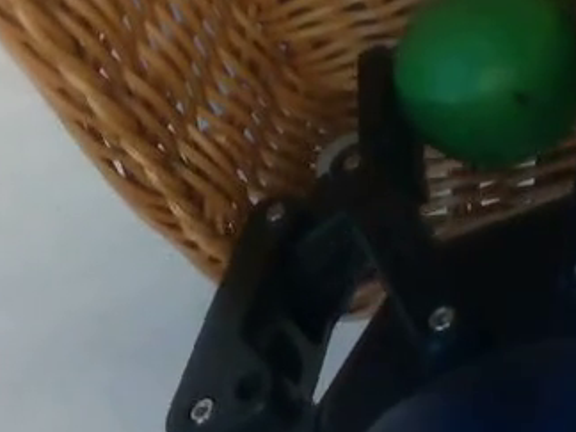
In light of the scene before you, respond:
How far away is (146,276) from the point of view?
0.378m

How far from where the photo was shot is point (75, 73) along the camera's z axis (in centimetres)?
23.7

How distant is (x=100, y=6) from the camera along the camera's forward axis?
0.792 ft

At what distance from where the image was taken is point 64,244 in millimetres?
372

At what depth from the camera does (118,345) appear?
0.407m

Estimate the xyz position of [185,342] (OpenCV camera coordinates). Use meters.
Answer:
(-0.037, 0.046, 0.399)

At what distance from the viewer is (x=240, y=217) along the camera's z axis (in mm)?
276

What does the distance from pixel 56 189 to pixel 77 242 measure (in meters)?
0.024

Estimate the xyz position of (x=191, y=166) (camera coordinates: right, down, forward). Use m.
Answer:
(-0.024, -0.012, 0.266)

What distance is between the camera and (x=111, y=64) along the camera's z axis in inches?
9.62

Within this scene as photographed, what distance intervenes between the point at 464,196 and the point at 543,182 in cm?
2.1

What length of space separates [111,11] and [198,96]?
0.109 ft

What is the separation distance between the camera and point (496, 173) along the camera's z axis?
271 mm

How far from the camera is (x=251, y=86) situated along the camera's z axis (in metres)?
0.280

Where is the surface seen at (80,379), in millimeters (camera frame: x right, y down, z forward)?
(-79, 63, 426)
